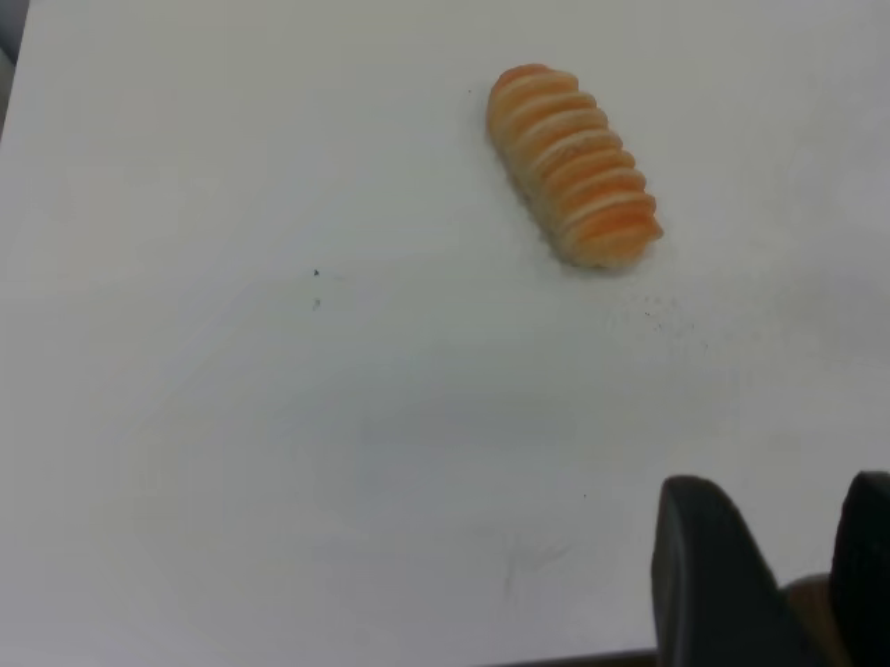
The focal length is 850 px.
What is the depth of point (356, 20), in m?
0.596
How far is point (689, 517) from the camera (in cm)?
10.9
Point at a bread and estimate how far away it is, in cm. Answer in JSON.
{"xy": [558, 146], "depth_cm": 46.4}
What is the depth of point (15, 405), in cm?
48.5
